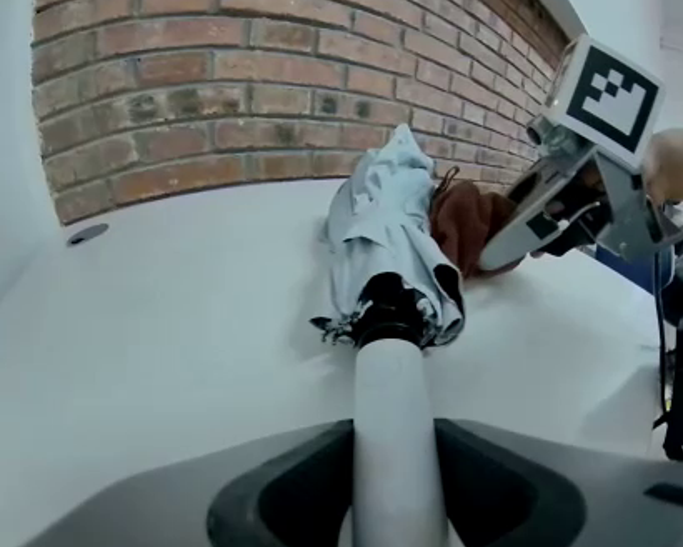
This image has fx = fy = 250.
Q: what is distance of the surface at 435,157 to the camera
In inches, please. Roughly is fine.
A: It's roughly 26 in from the lens.
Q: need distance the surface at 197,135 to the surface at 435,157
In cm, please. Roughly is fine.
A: They're about 57 cm apart.
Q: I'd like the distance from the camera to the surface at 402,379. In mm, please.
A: The depth is 95 mm.
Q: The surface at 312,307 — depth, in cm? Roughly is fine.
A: About 20 cm.
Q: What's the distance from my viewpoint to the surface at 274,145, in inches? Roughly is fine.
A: I'd say 18 in.
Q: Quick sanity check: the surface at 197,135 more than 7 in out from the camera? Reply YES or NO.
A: YES.
